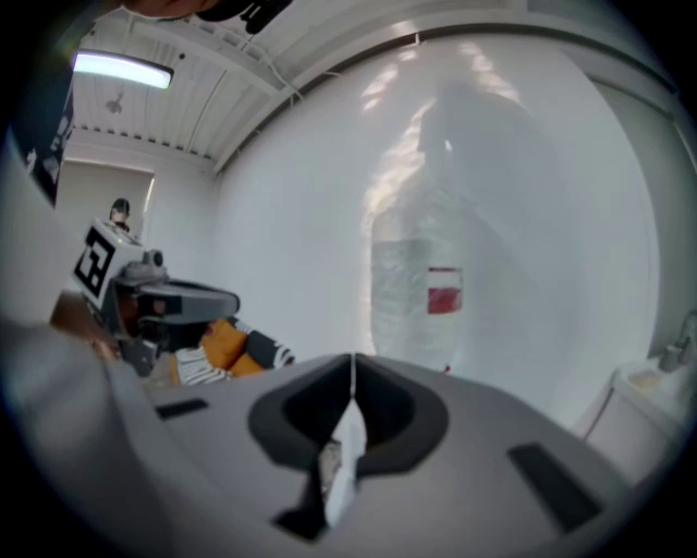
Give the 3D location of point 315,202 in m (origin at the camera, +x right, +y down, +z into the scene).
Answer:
(-0.206, -0.392, 0.829)

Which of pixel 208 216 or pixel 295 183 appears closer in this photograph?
pixel 295 183

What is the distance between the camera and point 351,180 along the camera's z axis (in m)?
0.705

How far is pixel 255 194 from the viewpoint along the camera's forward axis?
4.051ft

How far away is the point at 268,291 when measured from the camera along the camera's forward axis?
42.32 inches

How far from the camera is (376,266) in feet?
1.295

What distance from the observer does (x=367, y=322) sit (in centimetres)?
66.6

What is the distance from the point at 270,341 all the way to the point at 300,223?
2.630 feet

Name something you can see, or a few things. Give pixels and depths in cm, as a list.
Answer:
- bottle (419,293): 32.4 cm

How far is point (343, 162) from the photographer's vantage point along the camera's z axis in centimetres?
72.7

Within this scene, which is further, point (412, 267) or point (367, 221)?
point (367, 221)

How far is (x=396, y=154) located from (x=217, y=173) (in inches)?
115.57

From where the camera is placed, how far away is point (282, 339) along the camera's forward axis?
989mm

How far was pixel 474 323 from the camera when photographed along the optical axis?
44.6 cm

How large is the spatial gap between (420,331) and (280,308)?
915 millimetres

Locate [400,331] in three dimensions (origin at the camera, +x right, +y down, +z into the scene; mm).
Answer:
(104, 128, 346)

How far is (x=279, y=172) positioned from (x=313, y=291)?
93.4cm

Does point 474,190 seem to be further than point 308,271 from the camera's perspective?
No
